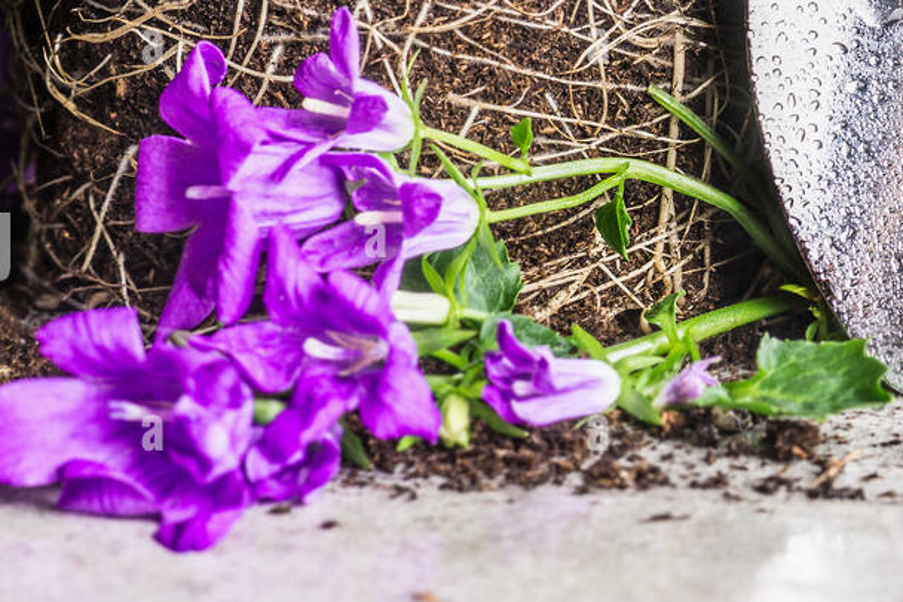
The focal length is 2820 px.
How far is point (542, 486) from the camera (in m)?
0.42
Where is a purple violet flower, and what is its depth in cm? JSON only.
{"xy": [121, 430], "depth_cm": 40.7}
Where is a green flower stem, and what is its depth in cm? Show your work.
Position in the image: (660, 180)
Endpoints: (477, 177), (795, 257)
Span in the image = sqrt((795 - 477)^2 + (257 - 177)^2) = 328 px
Physical span ≈ 5.3 cm
Depth = focal length * physical span / span in the image = 2820 * 5.3 / 328 = 45.6 cm
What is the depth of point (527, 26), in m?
0.46
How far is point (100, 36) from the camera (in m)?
0.46
